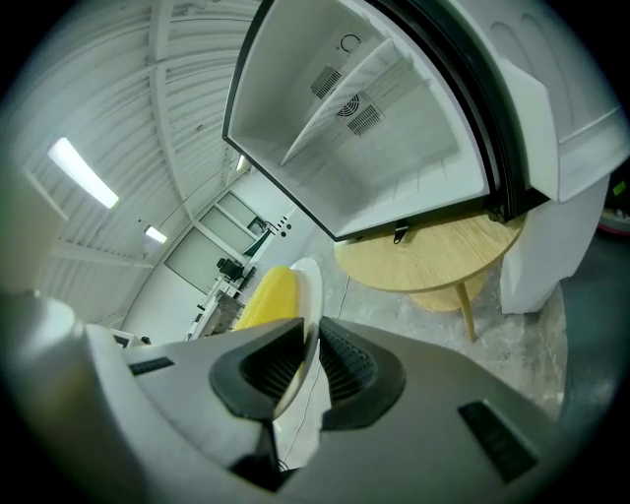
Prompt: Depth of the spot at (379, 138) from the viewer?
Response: 338 millimetres.

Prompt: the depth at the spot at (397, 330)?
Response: 781 millimetres.

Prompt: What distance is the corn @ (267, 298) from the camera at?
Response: 131 millimetres.

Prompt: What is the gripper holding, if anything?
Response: a white plate with a yellow item on it

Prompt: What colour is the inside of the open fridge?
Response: white

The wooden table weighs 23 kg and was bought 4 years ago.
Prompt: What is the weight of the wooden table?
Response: 23 kg

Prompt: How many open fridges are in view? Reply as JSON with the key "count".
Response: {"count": 1}

